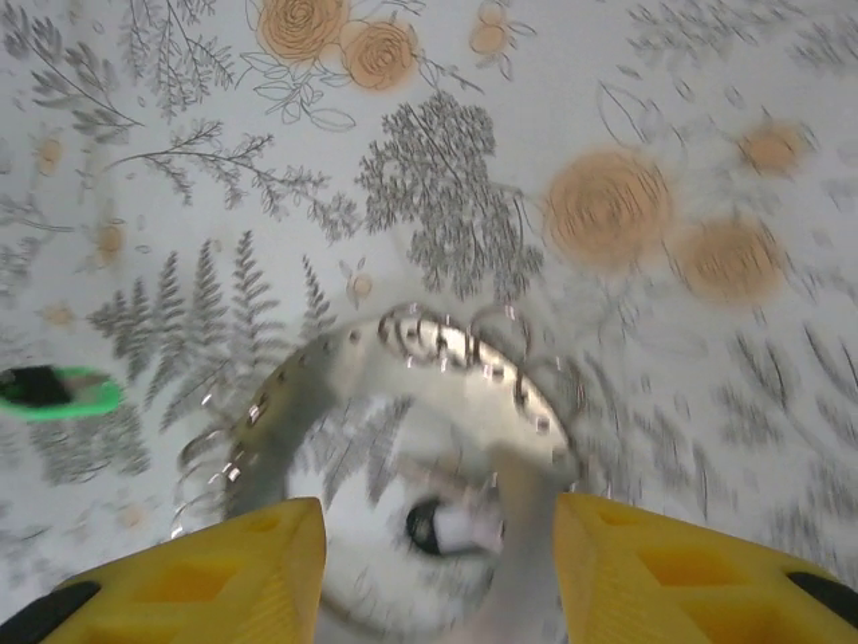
Q1. In the wrist cam view, is the black-headed key at x=449, y=526 up or down from where the gripper points, and by how much? Report lengths in inches. Use a full sentence.
A1. To line the gripper up with the black-headed key at x=449, y=526 in its own frame, it must move 2.9in down.

Q2. The green key at x=55, y=389, relative to the gripper: left side or right side? Use a full sentence.
A2. To grasp the green key at x=55, y=389, the jaws have to slide left.

Q3. Ignoring left-right and up-down, how far ahead of the fingers along the tool axis is the green key at x=55, y=389? Report lengths in inches. Use a full sentence.
A3. The fingertips would come level with the green key at x=55, y=389 after a forward move of 3.4in.

Q4. In the left-right direction, how far is the black-headed key at x=449, y=526 from the fingers? Report lengths in inches. Use a full sentence.
A4. The horizontal offset in the image from the tool tip to the black-headed key at x=449, y=526 is 0.2in to the right.

